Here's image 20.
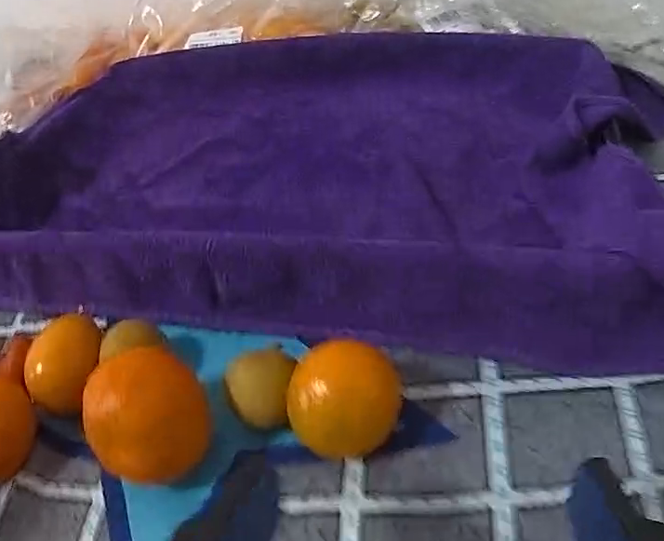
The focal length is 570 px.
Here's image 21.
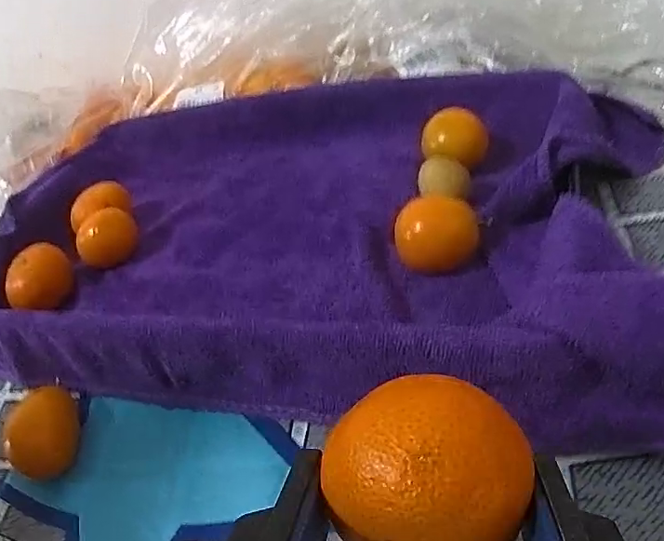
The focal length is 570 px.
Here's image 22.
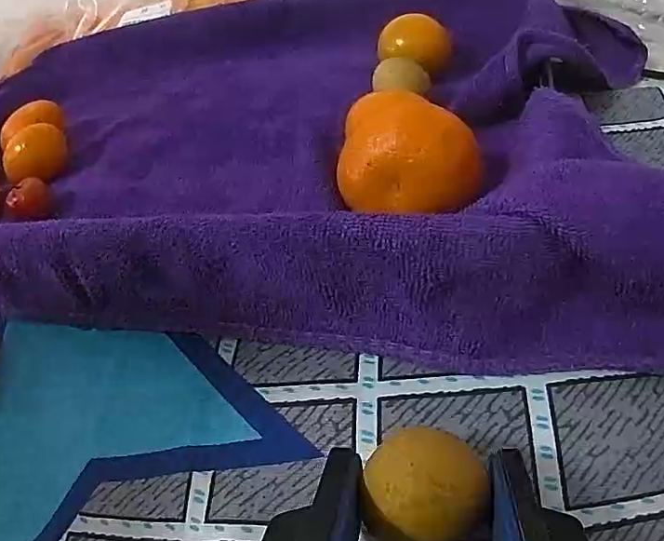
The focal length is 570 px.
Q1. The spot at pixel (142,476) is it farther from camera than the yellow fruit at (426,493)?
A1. yes

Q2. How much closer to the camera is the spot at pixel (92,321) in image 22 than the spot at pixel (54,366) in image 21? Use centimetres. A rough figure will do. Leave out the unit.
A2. 5

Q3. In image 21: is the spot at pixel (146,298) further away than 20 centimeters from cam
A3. yes

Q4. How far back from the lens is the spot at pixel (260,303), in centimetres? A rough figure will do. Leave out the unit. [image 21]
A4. 24

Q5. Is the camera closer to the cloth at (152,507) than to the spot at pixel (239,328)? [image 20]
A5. yes

